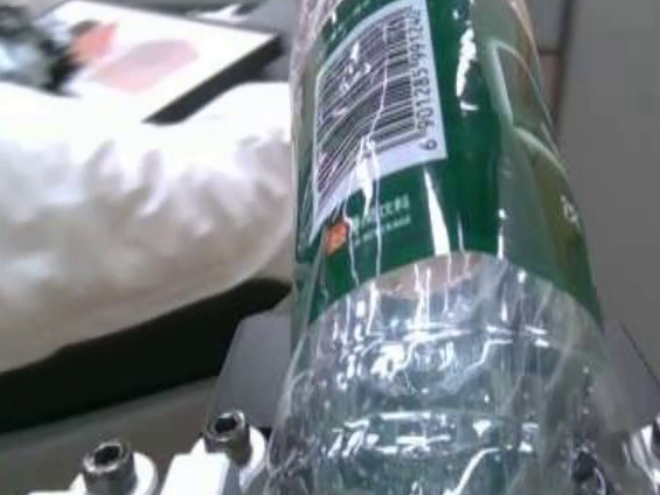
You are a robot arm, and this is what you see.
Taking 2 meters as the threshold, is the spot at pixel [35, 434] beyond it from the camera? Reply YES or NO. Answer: NO
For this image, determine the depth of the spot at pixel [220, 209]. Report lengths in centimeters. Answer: about 96.0 centimeters
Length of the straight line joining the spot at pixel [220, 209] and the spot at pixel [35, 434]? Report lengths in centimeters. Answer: about 36.9 centimeters
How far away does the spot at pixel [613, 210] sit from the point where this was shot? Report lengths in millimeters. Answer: about 1196 millimeters
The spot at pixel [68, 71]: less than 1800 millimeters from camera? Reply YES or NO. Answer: YES
